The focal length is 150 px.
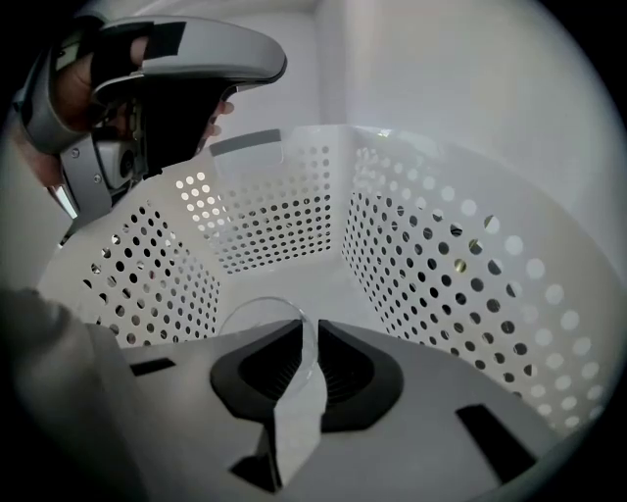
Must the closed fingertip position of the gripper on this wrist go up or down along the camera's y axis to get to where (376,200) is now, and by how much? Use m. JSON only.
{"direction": "up", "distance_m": 0.107}

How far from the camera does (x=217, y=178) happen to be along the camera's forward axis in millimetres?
146

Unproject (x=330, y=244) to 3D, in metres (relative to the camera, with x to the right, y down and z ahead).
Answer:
(0.029, -0.009, 0.258)

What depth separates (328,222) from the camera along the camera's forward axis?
0.746 ft

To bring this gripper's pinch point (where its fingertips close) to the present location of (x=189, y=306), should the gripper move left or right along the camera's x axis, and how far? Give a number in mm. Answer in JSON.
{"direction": "left", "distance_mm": 148}

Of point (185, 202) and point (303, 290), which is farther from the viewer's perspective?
point (303, 290)

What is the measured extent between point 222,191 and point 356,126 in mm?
176

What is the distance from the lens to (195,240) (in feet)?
0.56

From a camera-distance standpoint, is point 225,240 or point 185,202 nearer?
point 185,202

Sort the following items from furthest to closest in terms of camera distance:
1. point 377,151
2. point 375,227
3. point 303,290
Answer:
point 303,290
point 375,227
point 377,151

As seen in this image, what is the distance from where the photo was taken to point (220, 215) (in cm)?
17.3

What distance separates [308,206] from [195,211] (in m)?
0.15

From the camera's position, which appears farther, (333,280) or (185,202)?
(333,280)

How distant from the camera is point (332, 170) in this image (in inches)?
6.90

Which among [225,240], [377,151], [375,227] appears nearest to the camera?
[377,151]

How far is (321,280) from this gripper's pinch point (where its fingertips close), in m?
0.14

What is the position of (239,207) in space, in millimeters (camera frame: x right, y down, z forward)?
(-96, -55, 175)

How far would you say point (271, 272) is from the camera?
0.837 ft

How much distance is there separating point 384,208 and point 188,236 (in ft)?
0.79

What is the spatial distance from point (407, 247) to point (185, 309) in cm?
25.1

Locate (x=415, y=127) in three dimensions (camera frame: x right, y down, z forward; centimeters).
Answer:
(31.2, -37.4, 32.2)

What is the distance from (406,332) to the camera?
0.14m

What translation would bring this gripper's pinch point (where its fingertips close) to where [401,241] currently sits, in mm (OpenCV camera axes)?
(90, -61, 23)

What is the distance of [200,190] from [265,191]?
81 millimetres

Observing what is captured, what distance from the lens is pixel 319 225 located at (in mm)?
228

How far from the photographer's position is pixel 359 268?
0.739 ft

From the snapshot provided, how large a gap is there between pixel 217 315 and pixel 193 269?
0.272 feet
